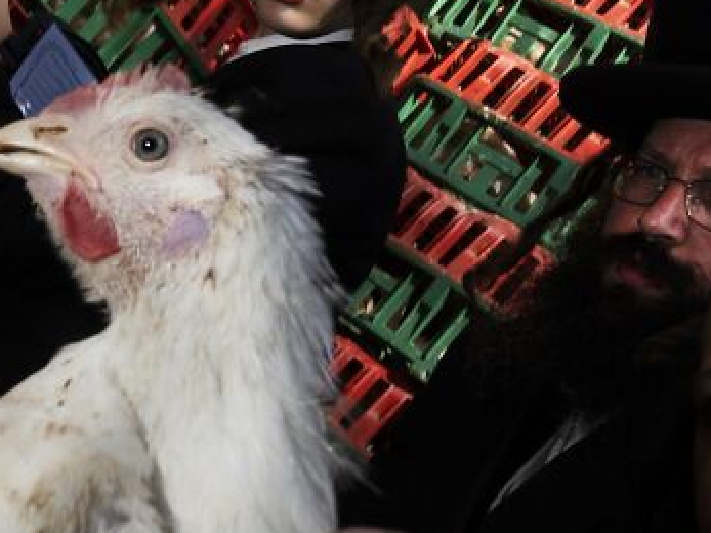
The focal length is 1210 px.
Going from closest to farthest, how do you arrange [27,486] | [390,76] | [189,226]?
[27,486], [189,226], [390,76]

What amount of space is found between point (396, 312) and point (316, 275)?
4.39 ft

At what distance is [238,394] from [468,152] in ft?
5.46

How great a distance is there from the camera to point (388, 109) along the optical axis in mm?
1342

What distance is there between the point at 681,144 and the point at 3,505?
0.91 metres

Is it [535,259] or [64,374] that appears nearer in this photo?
[64,374]

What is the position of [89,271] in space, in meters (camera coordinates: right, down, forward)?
(-0.20, 0.00, 0.89)

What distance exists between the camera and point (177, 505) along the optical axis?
2.38 ft

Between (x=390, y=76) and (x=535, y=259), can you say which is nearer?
(x=390, y=76)

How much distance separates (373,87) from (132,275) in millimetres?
558

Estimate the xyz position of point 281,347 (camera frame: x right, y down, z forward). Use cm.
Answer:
(-5, 5, 81)

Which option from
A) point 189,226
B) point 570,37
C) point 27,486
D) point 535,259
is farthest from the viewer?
point 570,37

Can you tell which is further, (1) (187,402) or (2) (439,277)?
(2) (439,277)

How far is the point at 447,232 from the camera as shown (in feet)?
7.35

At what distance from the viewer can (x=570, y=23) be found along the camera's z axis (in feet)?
8.36

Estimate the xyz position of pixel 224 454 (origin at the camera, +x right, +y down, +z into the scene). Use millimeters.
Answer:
(-81, 115, 741)

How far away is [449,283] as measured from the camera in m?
2.17

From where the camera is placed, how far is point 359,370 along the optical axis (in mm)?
2119

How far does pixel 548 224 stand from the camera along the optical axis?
190 cm

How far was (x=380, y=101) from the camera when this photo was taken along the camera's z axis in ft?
4.30

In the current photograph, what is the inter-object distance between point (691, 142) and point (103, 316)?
0.68 m

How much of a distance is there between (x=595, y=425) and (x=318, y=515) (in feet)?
1.39

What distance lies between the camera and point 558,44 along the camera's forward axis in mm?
2532
